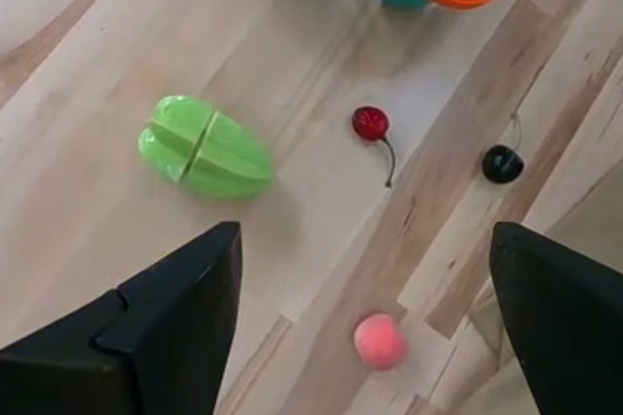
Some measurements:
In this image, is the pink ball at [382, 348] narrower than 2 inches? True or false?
true
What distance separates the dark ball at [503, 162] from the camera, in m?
Around 0.351 metres.
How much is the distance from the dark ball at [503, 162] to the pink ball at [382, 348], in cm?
About 14.1 centimetres, straight-line.
